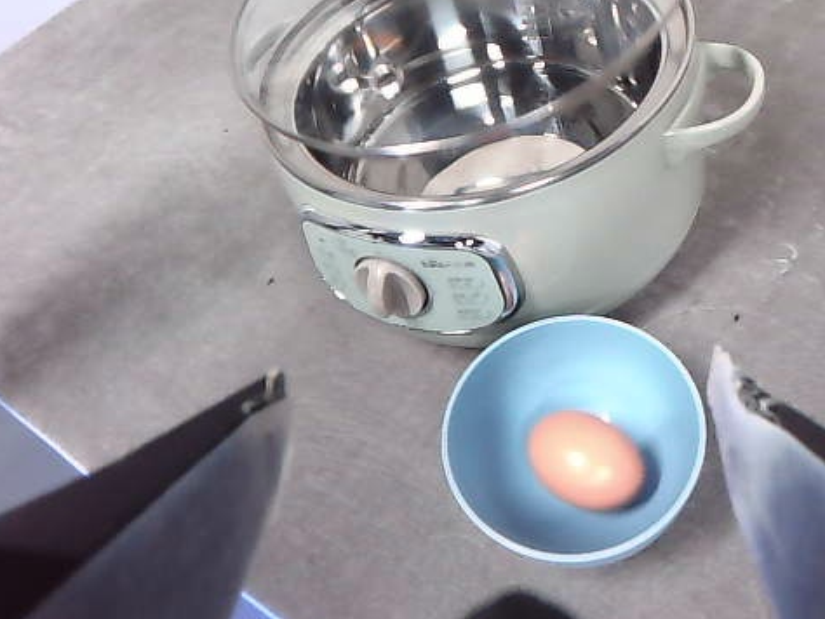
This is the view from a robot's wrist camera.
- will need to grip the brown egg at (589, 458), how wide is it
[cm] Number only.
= 4.2
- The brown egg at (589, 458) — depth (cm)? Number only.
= 36.3
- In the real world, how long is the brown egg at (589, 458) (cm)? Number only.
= 5.9
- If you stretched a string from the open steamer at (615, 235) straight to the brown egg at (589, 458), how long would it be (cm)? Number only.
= 10.7
